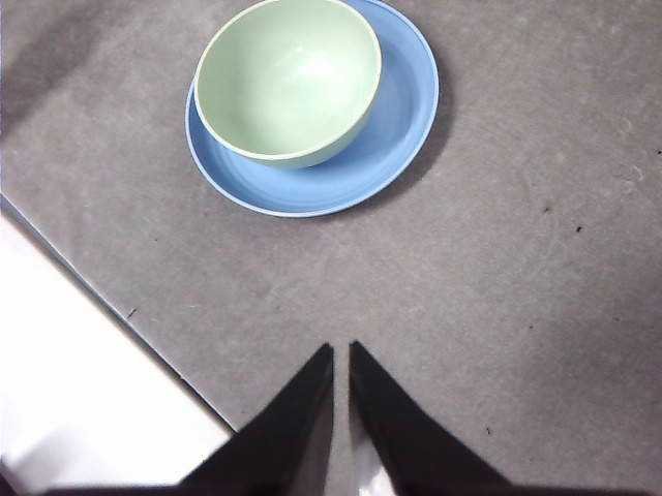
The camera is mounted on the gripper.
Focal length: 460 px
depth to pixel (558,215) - 328 mm.
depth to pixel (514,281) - 319 mm.
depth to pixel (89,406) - 341 mm.
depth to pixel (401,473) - 67 mm.
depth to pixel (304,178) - 368 mm.
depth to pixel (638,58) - 355 mm.
